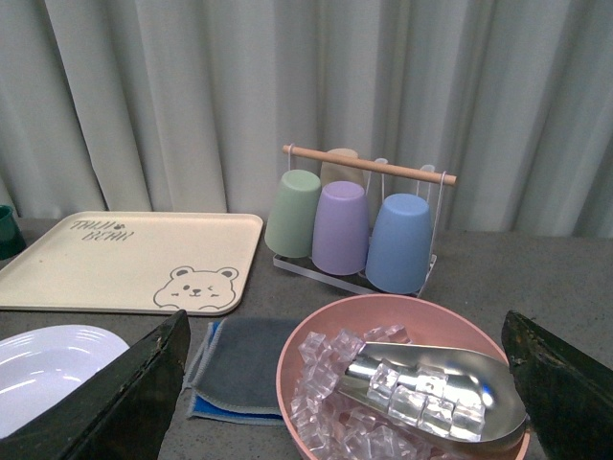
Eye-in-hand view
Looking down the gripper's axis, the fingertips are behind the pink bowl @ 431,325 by 21 cm.
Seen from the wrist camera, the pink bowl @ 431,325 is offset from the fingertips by 12 cm right.
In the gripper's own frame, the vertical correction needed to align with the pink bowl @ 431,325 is 20 cm down.
